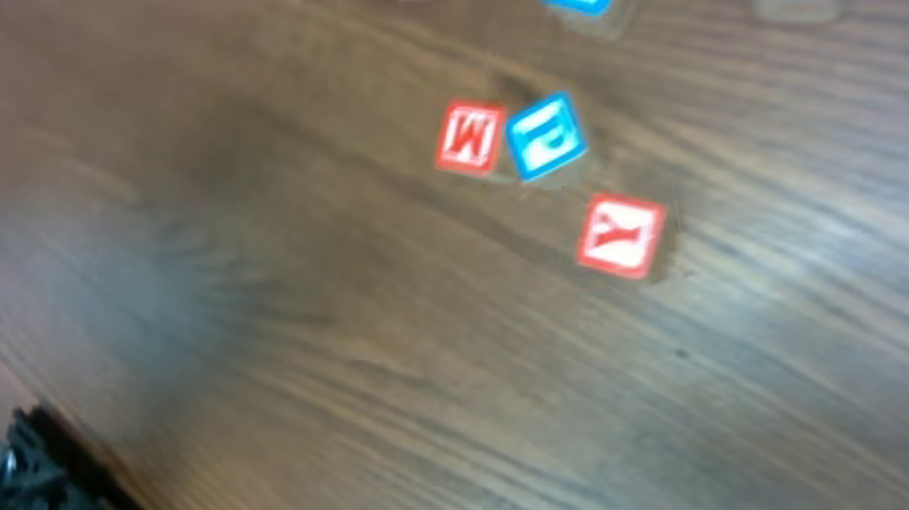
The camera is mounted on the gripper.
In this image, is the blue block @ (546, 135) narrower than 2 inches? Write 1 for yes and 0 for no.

1

